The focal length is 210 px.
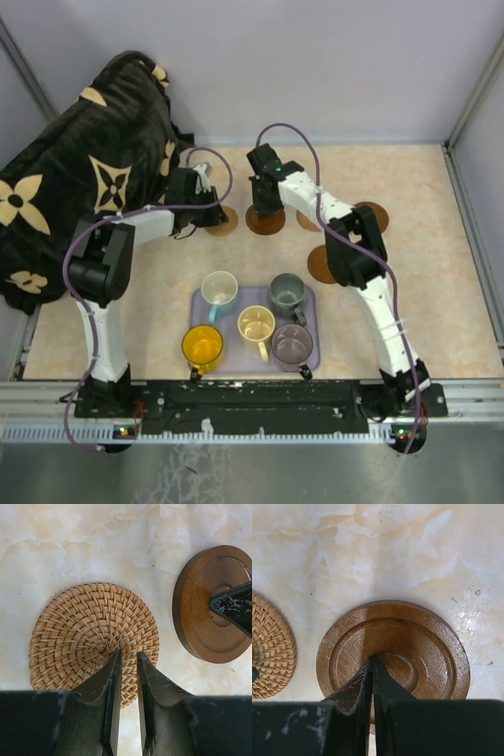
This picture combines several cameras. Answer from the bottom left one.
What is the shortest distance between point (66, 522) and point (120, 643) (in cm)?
9.0

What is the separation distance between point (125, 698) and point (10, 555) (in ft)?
0.412

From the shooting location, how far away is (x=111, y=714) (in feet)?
0.230

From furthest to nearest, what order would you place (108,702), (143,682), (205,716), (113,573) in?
(113,573) → (143,682) → (108,702) → (205,716)

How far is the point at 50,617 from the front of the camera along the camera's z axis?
13.3cm

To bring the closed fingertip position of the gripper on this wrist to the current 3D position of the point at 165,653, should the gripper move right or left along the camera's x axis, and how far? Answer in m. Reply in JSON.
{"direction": "right", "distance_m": 0.031}

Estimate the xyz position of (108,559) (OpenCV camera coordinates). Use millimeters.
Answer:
(-12, -51, 149)

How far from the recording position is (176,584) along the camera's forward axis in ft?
0.568

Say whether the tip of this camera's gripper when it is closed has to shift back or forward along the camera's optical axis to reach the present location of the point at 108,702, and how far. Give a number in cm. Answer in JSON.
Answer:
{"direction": "back", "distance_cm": 7.8}

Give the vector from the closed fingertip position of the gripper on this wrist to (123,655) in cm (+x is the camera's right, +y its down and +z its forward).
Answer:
(-0.4, -0.1, 0.5)

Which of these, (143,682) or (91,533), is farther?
(91,533)

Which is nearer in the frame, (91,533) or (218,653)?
(91,533)

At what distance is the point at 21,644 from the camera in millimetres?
131

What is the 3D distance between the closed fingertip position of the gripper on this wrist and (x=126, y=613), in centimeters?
3.2

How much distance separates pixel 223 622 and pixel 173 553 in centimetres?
8.0

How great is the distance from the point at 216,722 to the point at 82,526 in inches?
5.64

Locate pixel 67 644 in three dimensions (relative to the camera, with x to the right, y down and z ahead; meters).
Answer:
(-0.039, 0.010, 0.138)

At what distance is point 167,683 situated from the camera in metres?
0.088

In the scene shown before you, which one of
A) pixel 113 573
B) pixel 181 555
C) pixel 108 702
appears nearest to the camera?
pixel 108 702

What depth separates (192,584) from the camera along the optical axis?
0.170m

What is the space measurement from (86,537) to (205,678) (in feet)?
0.547

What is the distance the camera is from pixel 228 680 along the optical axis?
21.7cm

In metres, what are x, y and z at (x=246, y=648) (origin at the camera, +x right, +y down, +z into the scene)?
(0.124, 0.019, 0.208)

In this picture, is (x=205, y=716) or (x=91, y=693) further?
(x=91, y=693)

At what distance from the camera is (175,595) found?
0.170m

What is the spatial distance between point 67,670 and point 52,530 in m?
0.092

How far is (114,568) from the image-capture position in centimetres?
15.1
